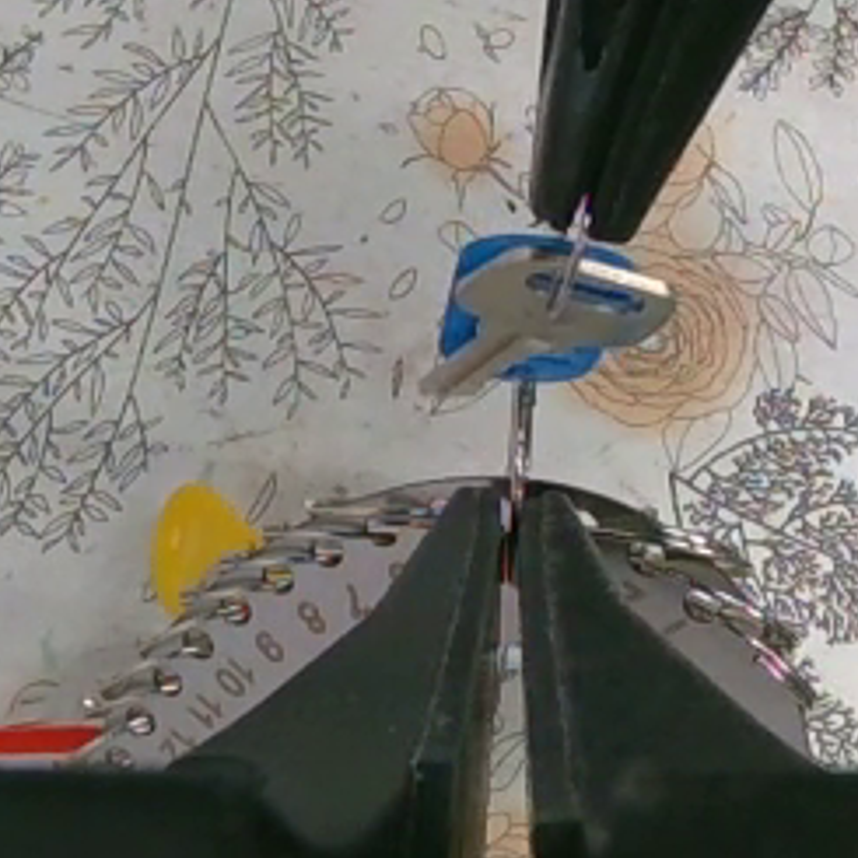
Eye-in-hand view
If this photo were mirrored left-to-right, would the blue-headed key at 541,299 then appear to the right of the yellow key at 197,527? no
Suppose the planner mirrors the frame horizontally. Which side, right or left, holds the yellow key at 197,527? right
